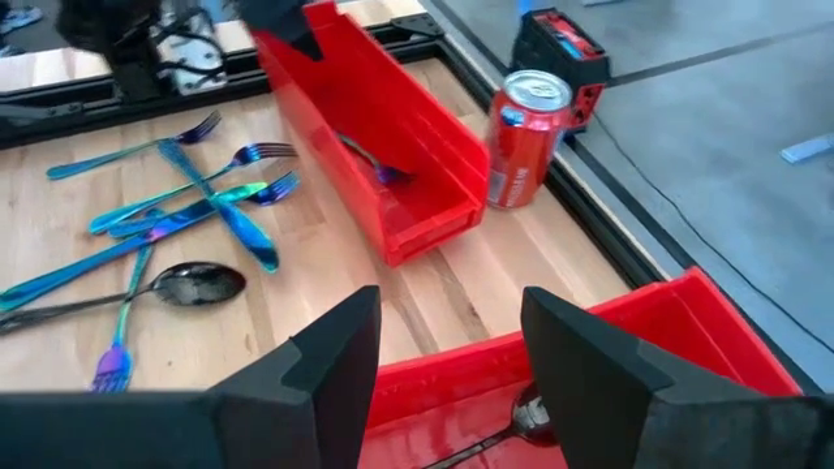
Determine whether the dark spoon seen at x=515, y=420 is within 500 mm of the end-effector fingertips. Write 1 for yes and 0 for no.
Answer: 1
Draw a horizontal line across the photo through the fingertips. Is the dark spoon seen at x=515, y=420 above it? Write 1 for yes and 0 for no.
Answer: 0
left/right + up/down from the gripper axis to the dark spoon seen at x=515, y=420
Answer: right: 60 mm and down: 176 mm
